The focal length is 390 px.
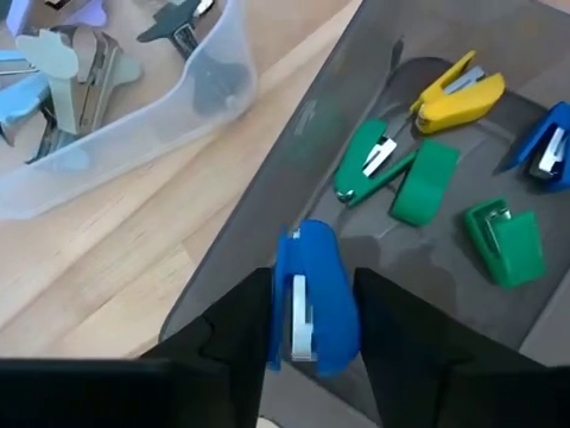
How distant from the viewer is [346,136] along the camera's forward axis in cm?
20.7

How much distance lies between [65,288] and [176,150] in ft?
0.337

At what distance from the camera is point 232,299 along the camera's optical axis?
0.082 meters

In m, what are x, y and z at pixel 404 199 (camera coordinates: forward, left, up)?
(0.184, -0.056, 0.007)

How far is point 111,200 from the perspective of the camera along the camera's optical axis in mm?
221

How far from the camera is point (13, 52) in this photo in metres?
0.218

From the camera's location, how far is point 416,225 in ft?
0.648

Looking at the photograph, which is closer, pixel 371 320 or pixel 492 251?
pixel 371 320

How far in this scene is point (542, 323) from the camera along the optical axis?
0.186 metres

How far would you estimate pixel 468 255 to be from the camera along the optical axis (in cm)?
19.3

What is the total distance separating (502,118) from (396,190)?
65 millimetres

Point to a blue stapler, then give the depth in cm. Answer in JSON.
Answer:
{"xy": [310, 296], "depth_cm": 9.3}

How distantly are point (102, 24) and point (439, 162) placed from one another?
211mm

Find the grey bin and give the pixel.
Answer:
(306, 131)

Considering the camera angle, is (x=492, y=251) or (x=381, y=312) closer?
(x=381, y=312)

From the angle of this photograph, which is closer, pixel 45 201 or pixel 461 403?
pixel 461 403

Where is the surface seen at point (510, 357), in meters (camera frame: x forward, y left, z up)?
(0.061, -0.036, -0.023)

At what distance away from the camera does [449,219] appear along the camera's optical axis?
19.6cm

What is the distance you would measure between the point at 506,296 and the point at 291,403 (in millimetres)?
120
